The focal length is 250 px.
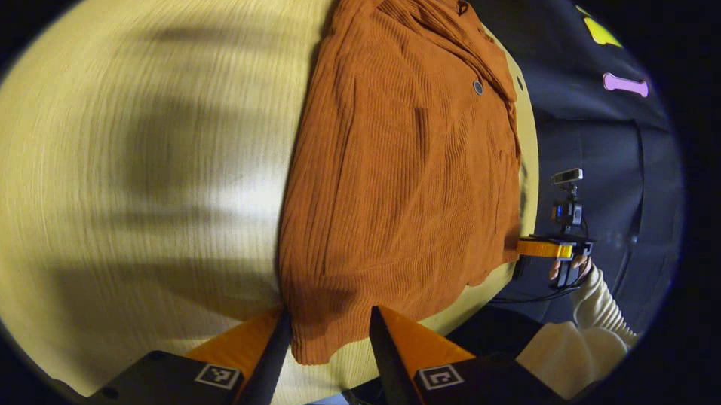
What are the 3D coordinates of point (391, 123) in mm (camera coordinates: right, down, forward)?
(24, -66, 170)

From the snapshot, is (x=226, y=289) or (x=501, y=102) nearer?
(x=226, y=289)

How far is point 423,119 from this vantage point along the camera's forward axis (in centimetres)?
18.8

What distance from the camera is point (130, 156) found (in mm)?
77

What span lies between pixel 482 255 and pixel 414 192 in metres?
0.213

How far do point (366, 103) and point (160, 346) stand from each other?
0.233 metres

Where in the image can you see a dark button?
(478, 88)

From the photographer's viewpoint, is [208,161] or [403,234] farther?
[403,234]

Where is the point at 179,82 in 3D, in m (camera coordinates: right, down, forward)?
(-0.093, -0.076, 0.086)

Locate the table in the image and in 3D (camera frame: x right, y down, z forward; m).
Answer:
(141,165), at (-0.108, -0.024, 0.082)

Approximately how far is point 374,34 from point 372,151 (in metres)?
0.115

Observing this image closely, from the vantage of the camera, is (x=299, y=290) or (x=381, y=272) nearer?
(x=299, y=290)

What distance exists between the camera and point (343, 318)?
16.2 cm

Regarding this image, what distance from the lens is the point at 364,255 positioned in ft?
0.547

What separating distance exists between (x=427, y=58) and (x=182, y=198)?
0.811ft

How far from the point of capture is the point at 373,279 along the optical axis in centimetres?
17.5

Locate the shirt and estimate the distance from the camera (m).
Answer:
(397, 157), 0.178 m

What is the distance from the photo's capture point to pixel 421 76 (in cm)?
18.6

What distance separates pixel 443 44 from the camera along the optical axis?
21.6 cm

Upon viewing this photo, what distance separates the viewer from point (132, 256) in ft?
0.266

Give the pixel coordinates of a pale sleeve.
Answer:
(597, 304)
